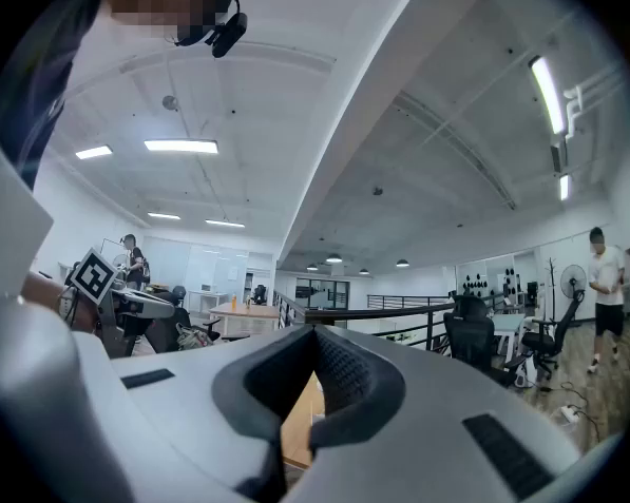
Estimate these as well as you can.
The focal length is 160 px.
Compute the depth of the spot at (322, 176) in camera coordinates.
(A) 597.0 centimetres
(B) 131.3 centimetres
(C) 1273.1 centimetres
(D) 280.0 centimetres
(B) 131.3 centimetres
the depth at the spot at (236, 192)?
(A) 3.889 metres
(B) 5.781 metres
(A) 3.889 metres
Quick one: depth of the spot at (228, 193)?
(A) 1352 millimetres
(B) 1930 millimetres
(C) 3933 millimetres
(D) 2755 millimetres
(C) 3933 millimetres
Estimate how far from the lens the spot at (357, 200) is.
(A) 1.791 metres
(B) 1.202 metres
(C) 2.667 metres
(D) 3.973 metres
(D) 3.973 metres
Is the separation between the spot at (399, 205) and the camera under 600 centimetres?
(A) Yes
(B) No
(A) Yes
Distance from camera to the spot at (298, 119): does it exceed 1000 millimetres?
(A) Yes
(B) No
(A) Yes
